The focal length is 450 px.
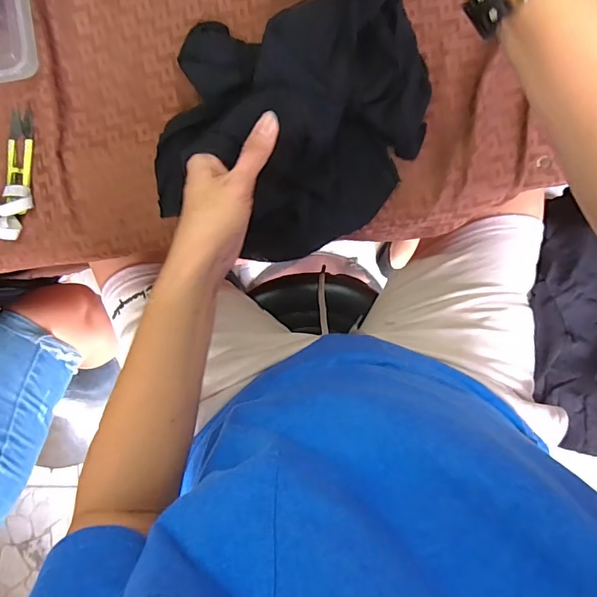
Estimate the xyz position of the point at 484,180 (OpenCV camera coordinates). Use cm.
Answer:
(17.1, -11.1, 42.5)

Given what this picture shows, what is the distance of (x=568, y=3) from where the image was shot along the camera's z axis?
234mm

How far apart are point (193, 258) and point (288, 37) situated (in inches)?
7.93

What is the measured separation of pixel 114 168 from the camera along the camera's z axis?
1.336ft

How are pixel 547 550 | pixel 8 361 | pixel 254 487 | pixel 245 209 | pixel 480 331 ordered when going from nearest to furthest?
pixel 547 550 < pixel 254 487 < pixel 245 209 < pixel 480 331 < pixel 8 361

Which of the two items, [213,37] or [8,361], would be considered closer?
[213,37]

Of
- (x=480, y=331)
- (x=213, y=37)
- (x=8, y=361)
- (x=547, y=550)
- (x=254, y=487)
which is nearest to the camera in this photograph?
(x=547, y=550)

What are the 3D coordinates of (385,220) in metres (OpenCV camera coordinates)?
(0.082, -0.076, 0.436)

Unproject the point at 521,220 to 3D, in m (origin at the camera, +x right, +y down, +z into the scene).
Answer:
(0.262, -0.095, 0.549)

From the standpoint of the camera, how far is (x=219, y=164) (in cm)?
34.2

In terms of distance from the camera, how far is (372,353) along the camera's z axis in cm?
46.3

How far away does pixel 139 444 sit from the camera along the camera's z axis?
0.344 meters

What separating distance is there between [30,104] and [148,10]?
0.143m

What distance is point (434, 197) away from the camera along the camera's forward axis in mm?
427

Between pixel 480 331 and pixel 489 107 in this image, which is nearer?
pixel 489 107

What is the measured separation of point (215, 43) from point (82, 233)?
8.31 inches

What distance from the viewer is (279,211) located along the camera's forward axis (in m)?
0.417

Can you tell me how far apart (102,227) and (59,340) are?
0.278 metres

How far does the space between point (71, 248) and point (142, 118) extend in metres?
0.140

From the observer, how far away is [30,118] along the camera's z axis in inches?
15.74

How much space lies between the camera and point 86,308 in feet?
2.125

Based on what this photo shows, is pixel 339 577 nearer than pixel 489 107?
Yes

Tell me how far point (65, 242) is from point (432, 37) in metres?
0.390
